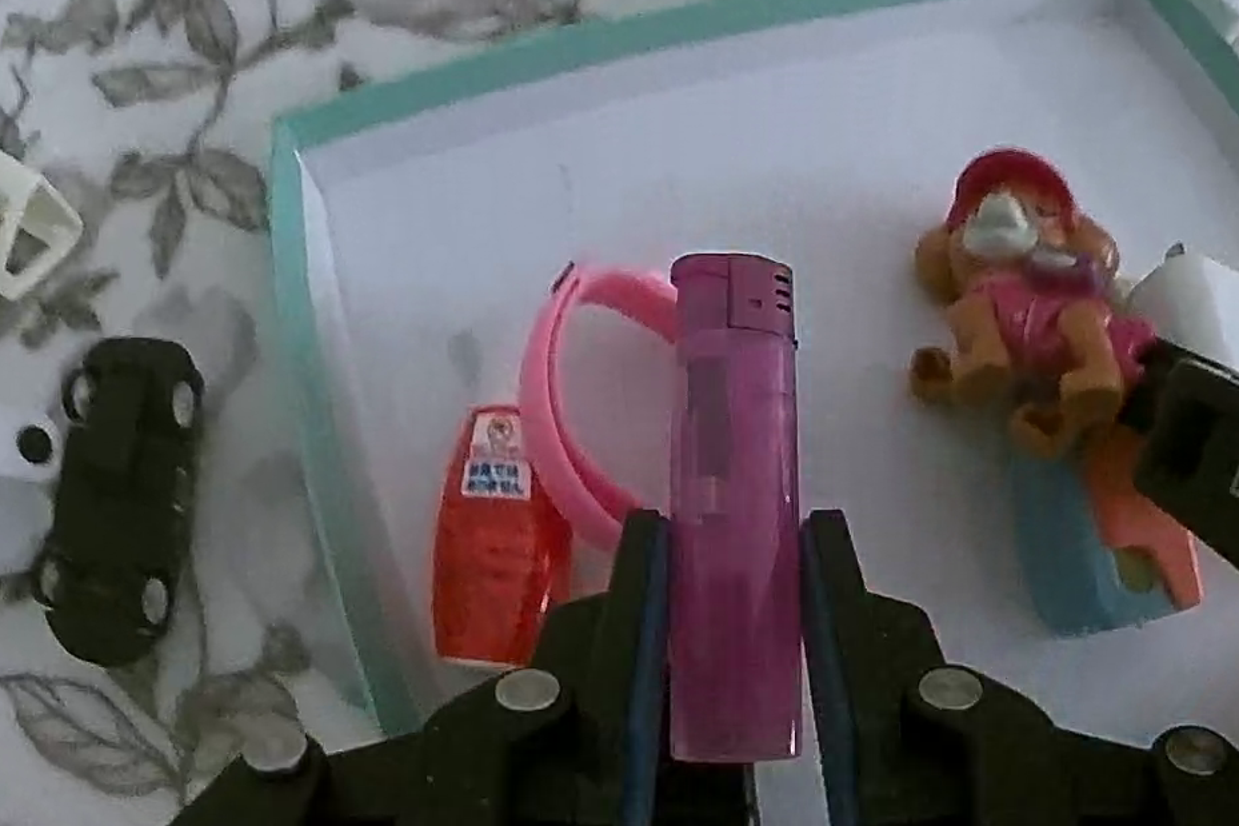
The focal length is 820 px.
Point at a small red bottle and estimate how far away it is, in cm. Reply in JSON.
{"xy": [502, 543], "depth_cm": 14.7}
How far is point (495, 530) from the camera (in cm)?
14.7
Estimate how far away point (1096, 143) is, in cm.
23.6
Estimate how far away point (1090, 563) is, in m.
0.156
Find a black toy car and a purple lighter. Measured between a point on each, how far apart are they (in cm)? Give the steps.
Black toy car: at (110, 567), depth ≈ 13.1 cm
Purple lighter: at (731, 435), depth ≈ 12.3 cm
Difference in the image plane ≈ 13.4 cm
Depth difference = 13.1 - 12.3 = 0.8 cm
Straight-line distance = √(difference in the image plane² + depth difference²) = √(13.4² + 0.8²) = 13.4 cm
